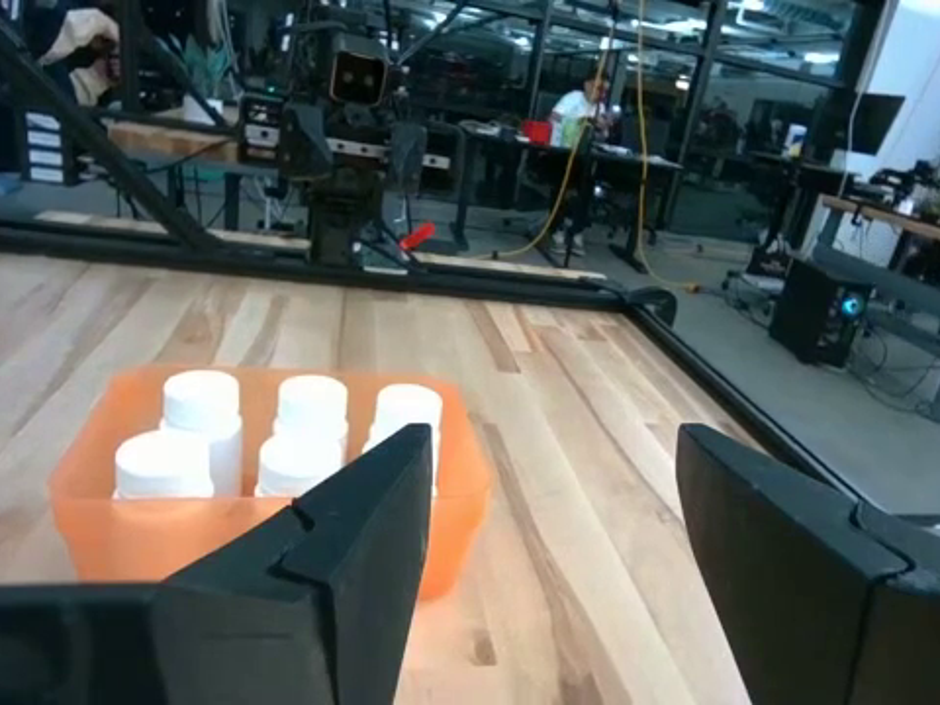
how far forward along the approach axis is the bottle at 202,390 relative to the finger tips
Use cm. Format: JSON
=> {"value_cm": 16.4}
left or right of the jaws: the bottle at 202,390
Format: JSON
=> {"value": "left"}
